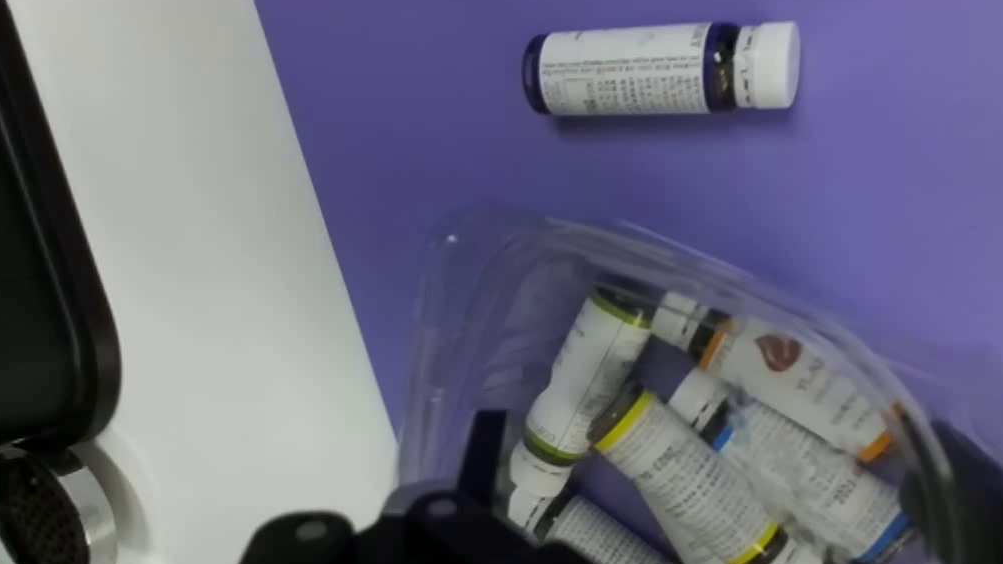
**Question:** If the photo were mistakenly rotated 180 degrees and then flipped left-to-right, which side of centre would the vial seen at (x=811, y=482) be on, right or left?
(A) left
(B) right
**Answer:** (B)

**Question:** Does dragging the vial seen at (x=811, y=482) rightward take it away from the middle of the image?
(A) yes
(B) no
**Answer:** (A)

